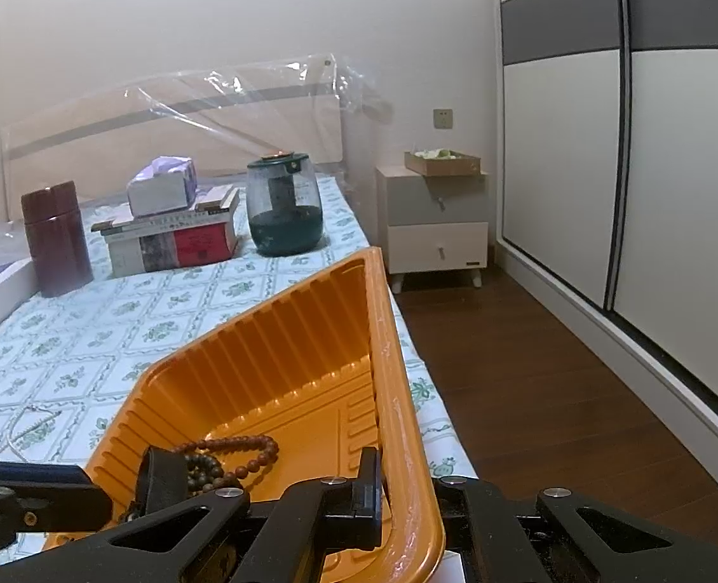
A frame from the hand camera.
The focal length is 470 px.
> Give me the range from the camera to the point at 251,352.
Approximately 12.7 inches.
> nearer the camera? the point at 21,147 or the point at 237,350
The point at 237,350.
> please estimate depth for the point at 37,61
Approximately 65.8 inches.
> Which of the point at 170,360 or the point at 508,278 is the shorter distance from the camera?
The point at 170,360.
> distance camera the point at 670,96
Approximately 37.5 inches.
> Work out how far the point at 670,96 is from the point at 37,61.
Approximately 97.5 inches.
